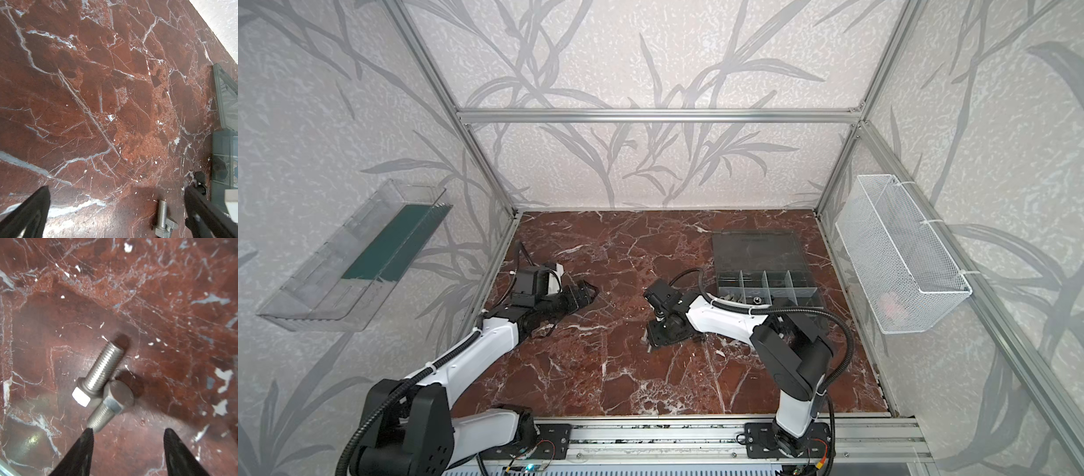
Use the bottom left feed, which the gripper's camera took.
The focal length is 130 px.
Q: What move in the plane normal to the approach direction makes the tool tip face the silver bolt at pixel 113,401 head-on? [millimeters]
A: left: 11, then up: 20
